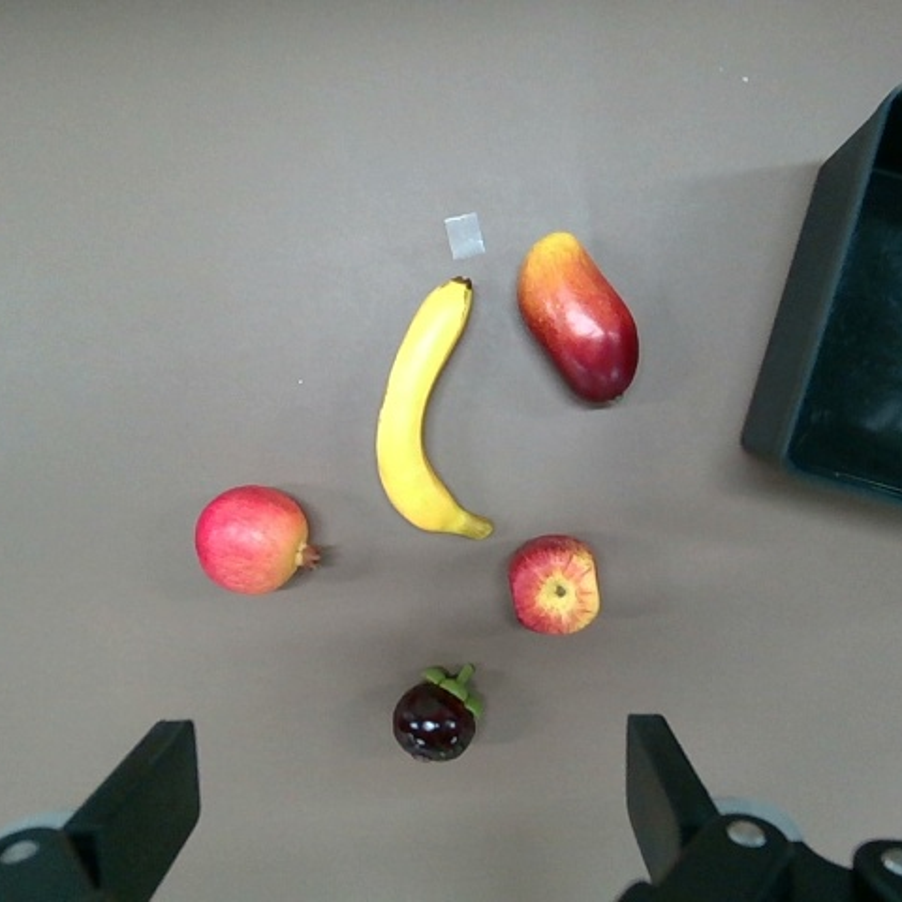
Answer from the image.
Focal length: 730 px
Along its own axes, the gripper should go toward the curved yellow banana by 0.024 meters to the left and 0.006 meters up.
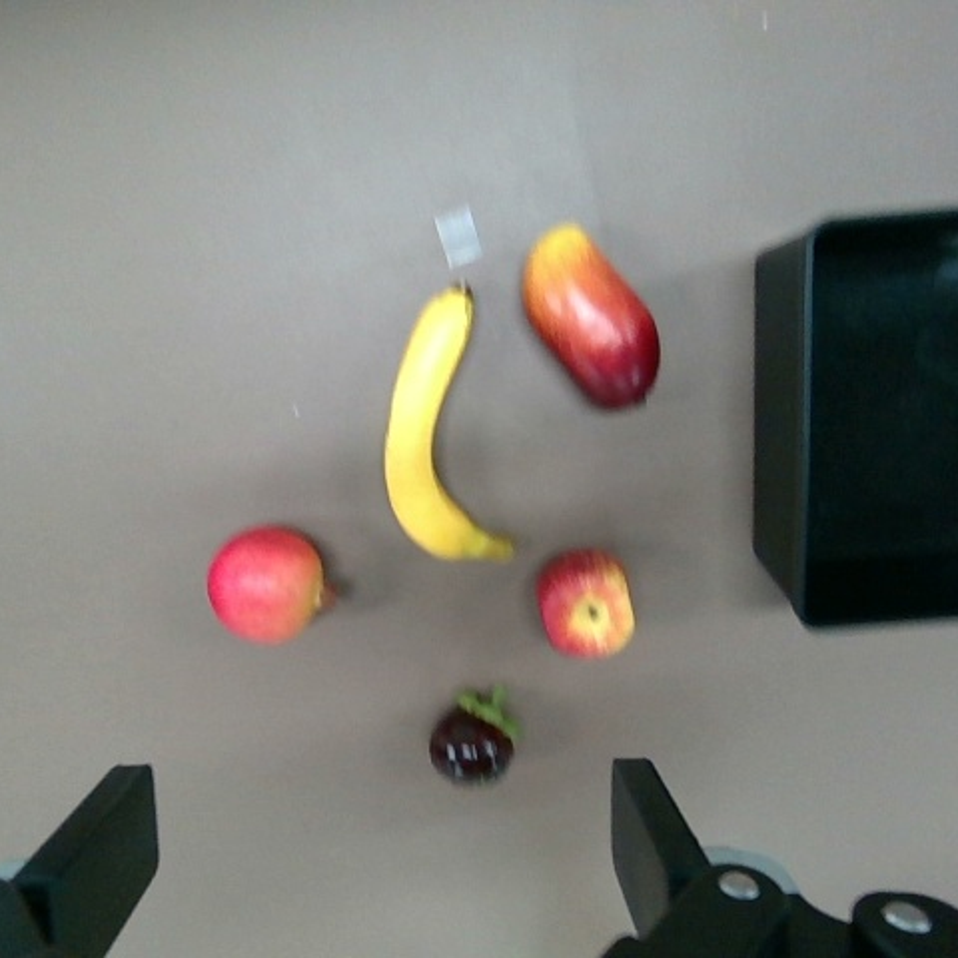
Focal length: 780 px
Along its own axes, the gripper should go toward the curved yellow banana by 0.001 meters to the right and 0.017 meters up.
